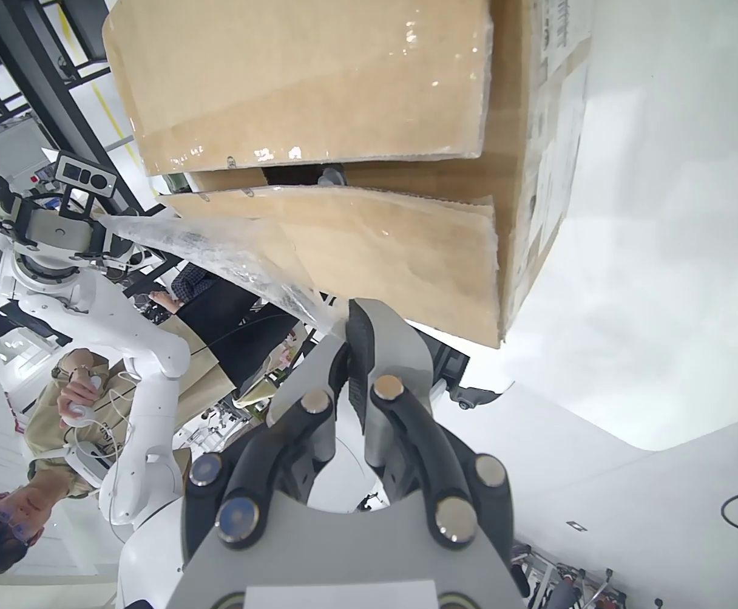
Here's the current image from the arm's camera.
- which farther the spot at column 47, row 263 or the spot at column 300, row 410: The spot at column 47, row 263
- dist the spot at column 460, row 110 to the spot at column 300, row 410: 9.7 centimeters
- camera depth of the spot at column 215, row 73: 14.6 centimeters
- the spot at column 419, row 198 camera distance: 11.5 centimeters
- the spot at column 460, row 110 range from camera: 8.3 centimeters
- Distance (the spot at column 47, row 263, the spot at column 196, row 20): 35.5 centimeters
